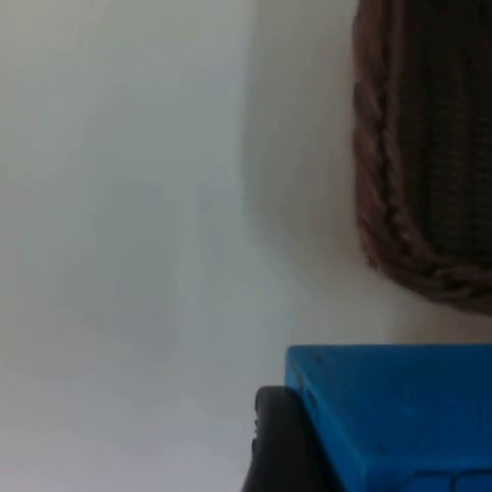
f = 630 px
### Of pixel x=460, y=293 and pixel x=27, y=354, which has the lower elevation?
pixel x=27, y=354

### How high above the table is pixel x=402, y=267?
approx. 6.8 centimetres

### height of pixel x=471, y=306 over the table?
approx. 6.5 centimetres

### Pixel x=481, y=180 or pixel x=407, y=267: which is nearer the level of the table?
pixel x=481, y=180

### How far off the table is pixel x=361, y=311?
approx. 0.0 centimetres

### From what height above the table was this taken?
approx. 26.8 centimetres

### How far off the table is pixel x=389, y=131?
approx. 7.3 centimetres

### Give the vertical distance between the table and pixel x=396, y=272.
approx. 6.6 centimetres

